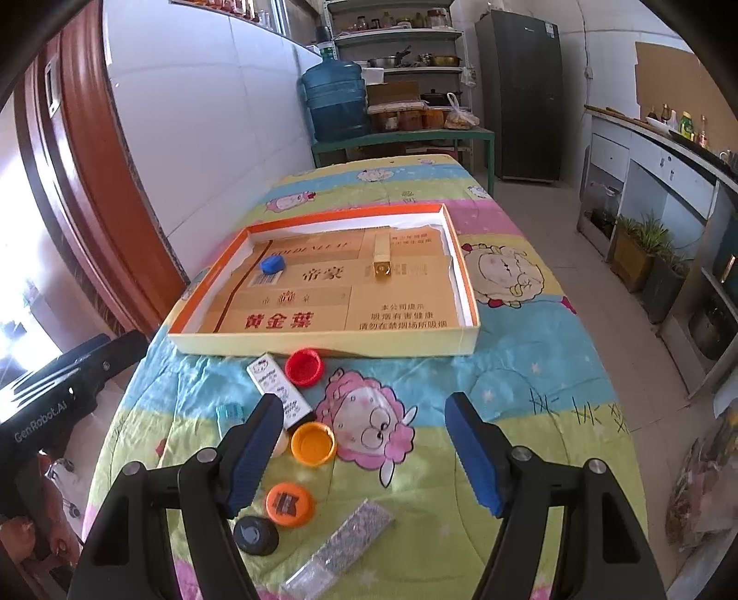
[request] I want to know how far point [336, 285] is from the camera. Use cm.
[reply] 30.0 centimeters
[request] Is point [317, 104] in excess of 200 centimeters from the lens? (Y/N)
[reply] N
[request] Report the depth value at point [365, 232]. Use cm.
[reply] 38.0 centimeters
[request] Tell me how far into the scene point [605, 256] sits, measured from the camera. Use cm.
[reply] 102.4 centimeters
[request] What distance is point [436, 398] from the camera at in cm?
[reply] 19.7 centimeters
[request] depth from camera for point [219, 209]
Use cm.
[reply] 48.7 centimeters
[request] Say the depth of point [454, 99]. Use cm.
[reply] 92.5 centimeters
